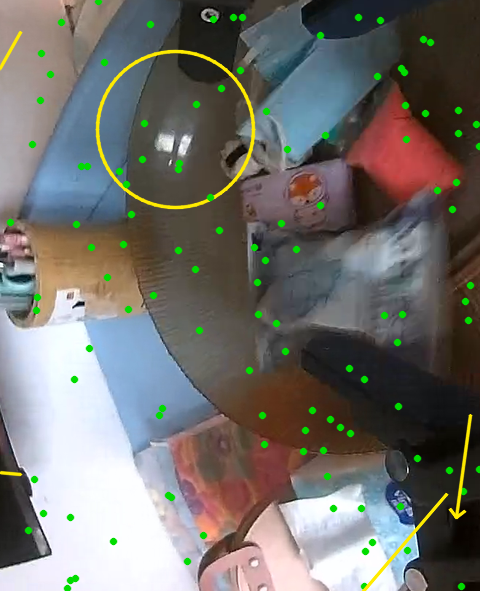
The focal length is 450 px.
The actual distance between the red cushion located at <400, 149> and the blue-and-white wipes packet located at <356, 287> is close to 0.073 meters.
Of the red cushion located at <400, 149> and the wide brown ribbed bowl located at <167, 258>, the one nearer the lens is the red cushion.
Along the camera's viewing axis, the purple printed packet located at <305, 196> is 0.268 meters out.
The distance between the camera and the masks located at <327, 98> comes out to 0.220 meters.
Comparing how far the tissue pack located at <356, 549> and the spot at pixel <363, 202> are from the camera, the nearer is the tissue pack located at <356, 549>.
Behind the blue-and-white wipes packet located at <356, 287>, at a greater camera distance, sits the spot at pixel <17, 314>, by 0.155 meters.
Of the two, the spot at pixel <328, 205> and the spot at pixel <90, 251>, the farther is the spot at pixel <90, 251>.
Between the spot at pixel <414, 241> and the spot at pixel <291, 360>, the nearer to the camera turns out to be the spot at pixel <414, 241>.
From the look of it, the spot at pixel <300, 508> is 0.242 meters from the camera.
